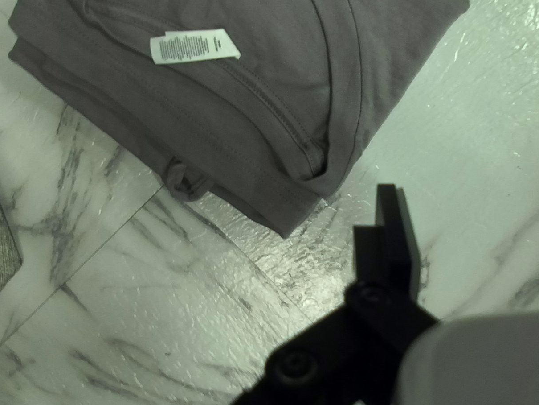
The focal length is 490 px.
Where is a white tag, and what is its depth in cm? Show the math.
Pixel: (193, 46)
Endpoints: (150, 49), (233, 42)
Apparent size = √((233 − 150)² + (49 − 42)²) = 83 px
Actual size ≈ 5.4 cm
Depth = focal length × actual size ÷ apparent size = 490 × 5.4 ÷ 83 = 31.9 cm
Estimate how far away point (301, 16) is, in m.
0.300
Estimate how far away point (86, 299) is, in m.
0.393
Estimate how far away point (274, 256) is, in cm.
37.3
